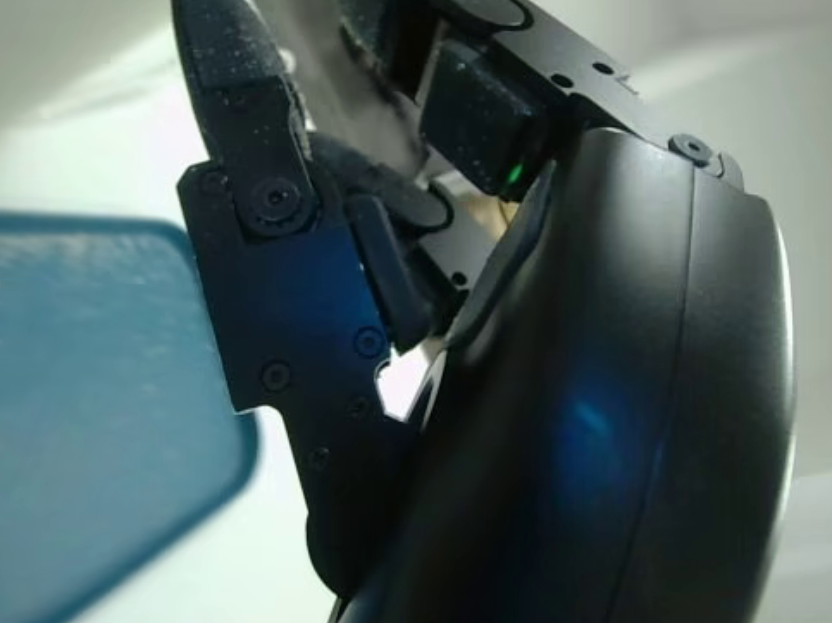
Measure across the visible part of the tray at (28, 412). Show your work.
Physical size: about 16.8 cm
Edges: (74, 219), (74, 611)
Apparent size = 611 - 219 = 392 px
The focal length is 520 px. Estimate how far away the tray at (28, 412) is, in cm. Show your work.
Depth = focal length * physical size / apparent size = 520 * 16.8 / 392 = 22.3 cm
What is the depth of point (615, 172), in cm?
6.7
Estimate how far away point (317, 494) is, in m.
0.070
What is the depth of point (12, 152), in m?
0.235
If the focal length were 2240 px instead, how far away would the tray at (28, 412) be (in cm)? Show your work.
Depth = focal length * physical size / apparent size = 2240 * 16.8 / 392 = 96.0 cm
